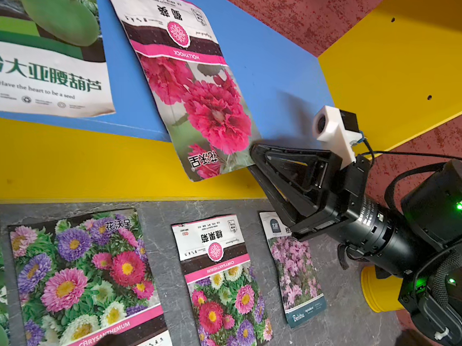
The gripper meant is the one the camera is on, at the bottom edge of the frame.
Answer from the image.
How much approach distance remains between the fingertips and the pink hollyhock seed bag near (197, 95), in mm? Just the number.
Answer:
191
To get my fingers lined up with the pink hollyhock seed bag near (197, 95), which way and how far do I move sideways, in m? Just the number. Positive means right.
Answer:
-0.054
